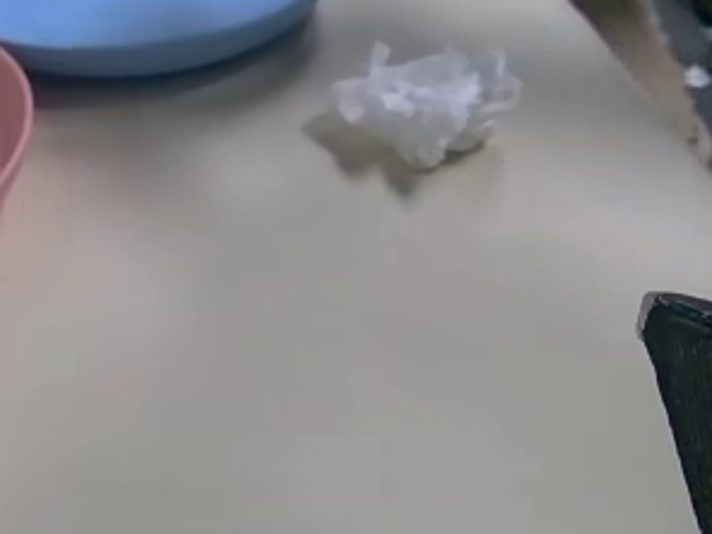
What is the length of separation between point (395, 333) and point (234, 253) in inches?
2.37

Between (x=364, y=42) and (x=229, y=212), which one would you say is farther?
(x=364, y=42)

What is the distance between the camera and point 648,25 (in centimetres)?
99.9

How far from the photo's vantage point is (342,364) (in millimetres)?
269

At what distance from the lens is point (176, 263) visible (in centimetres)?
30.0

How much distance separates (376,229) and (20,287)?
0.377 ft

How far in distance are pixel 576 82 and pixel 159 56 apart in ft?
0.54

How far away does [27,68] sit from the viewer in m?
0.38

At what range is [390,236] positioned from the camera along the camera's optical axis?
31.4cm

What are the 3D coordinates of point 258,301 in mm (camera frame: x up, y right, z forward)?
(-11, -29, 288)

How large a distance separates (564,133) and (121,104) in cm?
16.8

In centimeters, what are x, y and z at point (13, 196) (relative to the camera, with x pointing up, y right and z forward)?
(2.5, -11.9, 32.2)

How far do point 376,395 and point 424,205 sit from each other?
8.8 cm

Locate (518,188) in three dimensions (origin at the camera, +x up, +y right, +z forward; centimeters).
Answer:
(2.7, 5.4, 33.6)

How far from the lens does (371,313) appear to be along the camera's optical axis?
0.938ft

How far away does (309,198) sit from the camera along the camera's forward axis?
1.078ft

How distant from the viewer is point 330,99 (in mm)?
378

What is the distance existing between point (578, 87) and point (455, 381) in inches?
6.67

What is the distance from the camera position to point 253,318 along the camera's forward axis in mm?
282
